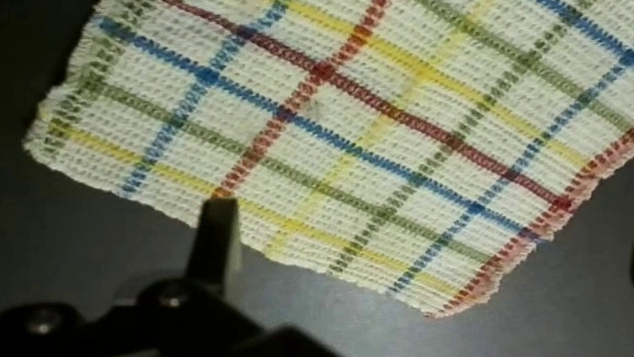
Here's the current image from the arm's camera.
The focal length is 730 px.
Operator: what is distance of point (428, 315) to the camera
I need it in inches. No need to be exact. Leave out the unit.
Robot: 19
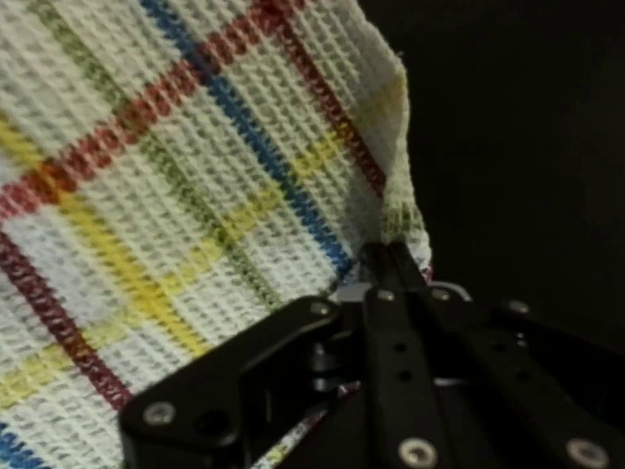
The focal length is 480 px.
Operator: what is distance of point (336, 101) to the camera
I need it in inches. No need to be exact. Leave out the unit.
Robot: 6
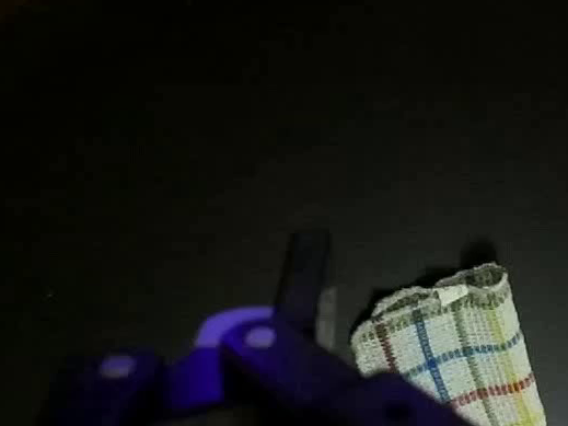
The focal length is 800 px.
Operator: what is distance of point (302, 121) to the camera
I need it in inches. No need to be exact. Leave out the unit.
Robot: 22
